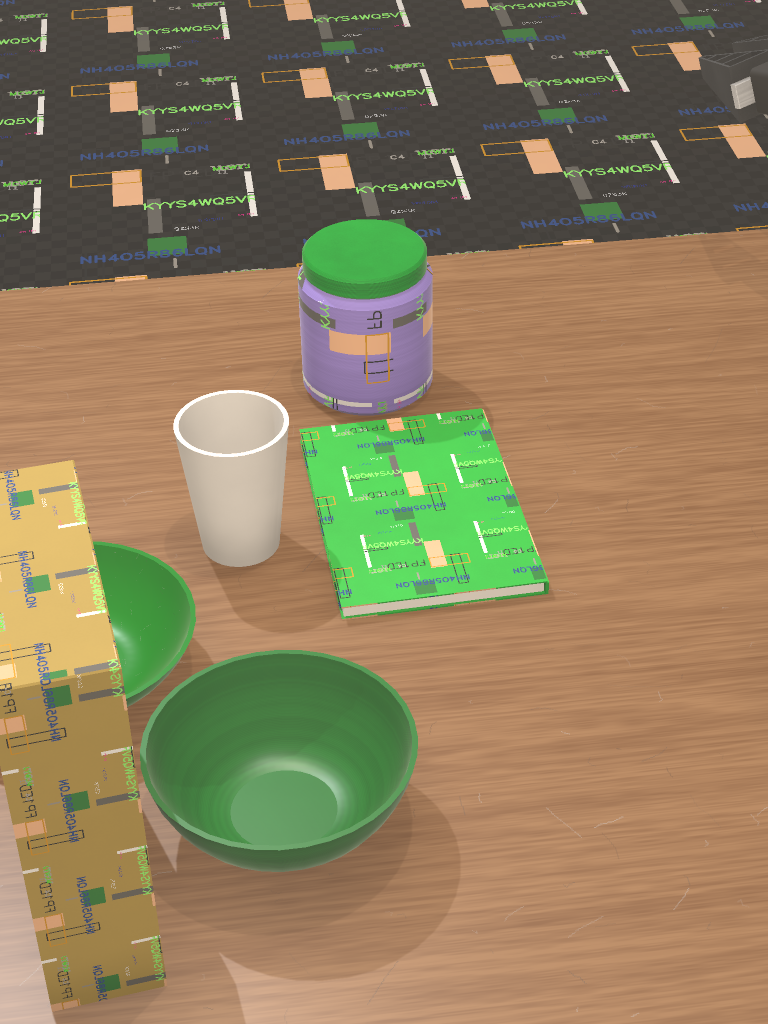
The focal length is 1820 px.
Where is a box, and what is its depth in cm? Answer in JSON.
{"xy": [70, 749], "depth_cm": 75.2}
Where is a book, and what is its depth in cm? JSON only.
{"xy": [419, 514], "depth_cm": 112.4}
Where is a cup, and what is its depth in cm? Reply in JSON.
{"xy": [236, 481], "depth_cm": 105.3}
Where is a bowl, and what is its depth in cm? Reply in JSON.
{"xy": [279, 758], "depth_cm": 96.9}
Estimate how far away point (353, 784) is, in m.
0.951
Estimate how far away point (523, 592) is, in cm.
107.7
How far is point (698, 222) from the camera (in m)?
2.710
